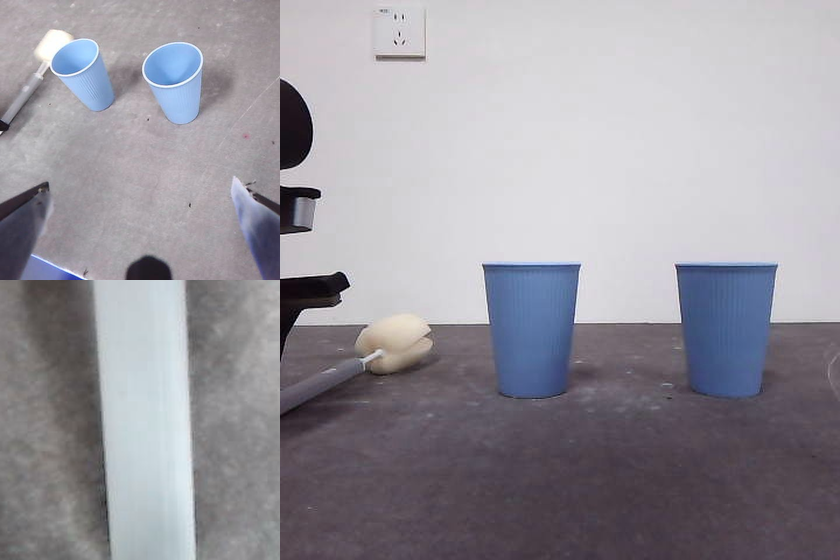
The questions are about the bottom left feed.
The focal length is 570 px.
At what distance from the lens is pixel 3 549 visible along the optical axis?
0.128 meters

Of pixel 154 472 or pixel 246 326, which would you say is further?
pixel 246 326

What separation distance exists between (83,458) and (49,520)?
0.016 m

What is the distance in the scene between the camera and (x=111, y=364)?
113 millimetres

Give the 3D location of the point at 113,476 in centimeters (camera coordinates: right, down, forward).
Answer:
(-0.5, 1.2, 11.5)

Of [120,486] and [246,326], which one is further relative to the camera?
[246,326]

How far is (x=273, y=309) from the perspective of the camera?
13.5cm

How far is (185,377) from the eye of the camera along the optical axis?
0.374 feet

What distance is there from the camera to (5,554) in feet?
0.421

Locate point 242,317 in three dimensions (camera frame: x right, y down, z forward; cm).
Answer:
(2.4, -2.3, 13.5)

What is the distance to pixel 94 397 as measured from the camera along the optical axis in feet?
0.430

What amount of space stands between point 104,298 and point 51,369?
0.026m

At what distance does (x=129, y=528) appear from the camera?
0.371ft

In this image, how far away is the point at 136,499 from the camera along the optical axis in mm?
112

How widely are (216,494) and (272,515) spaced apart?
0.014 metres

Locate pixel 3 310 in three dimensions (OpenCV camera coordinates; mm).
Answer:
(-30, -24, 132)

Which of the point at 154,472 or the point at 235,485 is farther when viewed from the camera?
the point at 235,485

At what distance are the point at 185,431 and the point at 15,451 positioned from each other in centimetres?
4.1

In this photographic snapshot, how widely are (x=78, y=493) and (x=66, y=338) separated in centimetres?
3.5

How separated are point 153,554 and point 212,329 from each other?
54 millimetres

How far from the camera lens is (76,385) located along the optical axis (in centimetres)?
13.1
